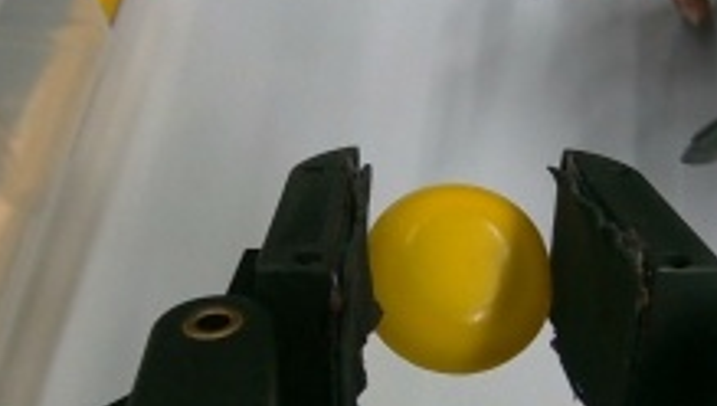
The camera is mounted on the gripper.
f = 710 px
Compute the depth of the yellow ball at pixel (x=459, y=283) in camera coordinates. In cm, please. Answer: approx. 9.0 cm
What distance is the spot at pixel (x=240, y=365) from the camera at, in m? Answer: approx. 0.063 m
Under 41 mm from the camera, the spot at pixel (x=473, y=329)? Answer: no
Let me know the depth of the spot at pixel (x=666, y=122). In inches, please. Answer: approx. 12.7 in
